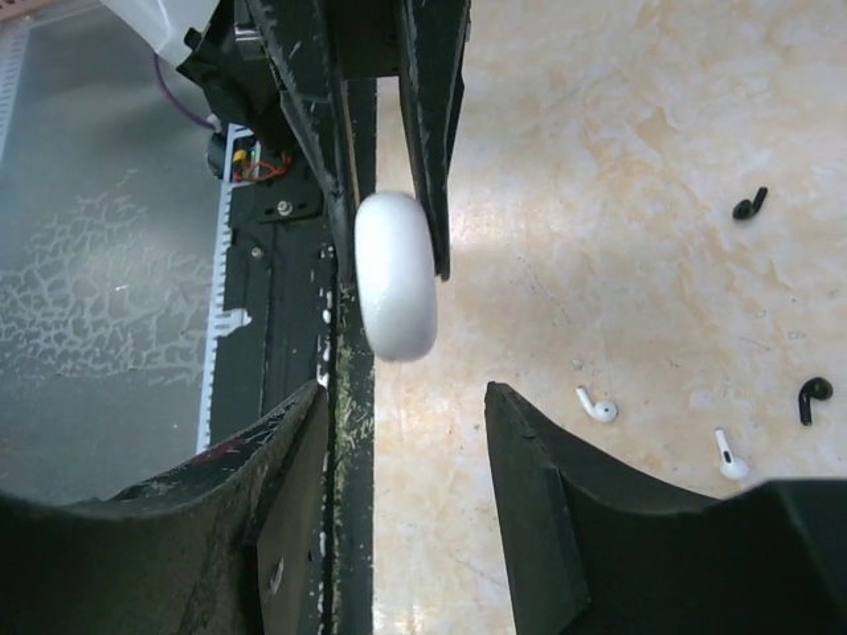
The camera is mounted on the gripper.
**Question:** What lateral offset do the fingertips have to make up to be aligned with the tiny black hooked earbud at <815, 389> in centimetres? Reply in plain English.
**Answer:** 26.0 cm right, more or less.

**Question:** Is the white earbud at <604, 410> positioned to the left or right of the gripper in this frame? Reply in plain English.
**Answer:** Confirmed: right.

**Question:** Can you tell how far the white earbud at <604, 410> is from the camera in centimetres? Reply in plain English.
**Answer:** 37.0 cm from the camera.

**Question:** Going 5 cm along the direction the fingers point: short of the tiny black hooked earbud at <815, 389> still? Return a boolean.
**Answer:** true

